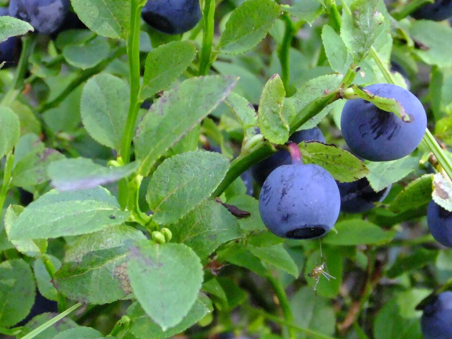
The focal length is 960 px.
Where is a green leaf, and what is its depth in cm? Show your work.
Position in the image: (67, 215)
Endpoints: (11, 227), (127, 211)
Span in pixels = √((127 - 11)² + (227 - 211)²) = 117 px
True span ≈ 1.1 cm
Distance from the camera = focal length · true span / span in pixels = 960 · 1.1 / 117 = 9.0 cm
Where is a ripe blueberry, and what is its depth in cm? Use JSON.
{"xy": [299, 200], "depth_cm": 9.5}
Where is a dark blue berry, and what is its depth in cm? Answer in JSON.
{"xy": [383, 125], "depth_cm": 9.9}
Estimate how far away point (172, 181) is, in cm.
9.6
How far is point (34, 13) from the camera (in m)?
0.132
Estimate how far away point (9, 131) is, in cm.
12.0
